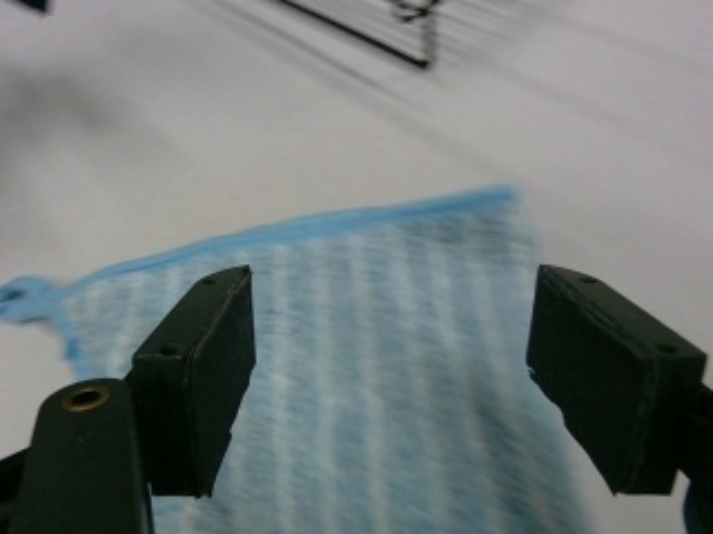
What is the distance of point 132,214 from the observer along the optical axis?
0.738 ft

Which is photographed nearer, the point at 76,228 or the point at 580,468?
the point at 580,468

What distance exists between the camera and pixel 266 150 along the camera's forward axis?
0.790ft

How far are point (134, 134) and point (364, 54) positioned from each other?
0.137 metres

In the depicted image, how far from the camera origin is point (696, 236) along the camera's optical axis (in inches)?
7.20

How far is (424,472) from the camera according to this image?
145mm

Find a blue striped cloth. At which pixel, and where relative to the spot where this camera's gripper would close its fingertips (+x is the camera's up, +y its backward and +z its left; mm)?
(382, 368), offset (-28, -54, -1)

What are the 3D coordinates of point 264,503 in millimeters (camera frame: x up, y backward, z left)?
(-72, -145, 28)

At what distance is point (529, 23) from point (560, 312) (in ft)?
0.818

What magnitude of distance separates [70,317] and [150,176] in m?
0.081

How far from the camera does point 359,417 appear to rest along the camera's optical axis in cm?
15.7

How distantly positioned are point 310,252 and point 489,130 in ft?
0.346

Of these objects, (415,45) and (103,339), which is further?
(415,45)

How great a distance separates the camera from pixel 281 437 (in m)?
0.156

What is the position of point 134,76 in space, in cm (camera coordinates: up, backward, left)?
(11.8, -29.7, 13.7)

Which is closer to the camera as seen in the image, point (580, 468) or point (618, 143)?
point (580, 468)

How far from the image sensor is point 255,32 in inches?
12.27

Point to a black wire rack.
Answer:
(382,27)

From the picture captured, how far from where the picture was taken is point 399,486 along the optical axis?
5.66 inches
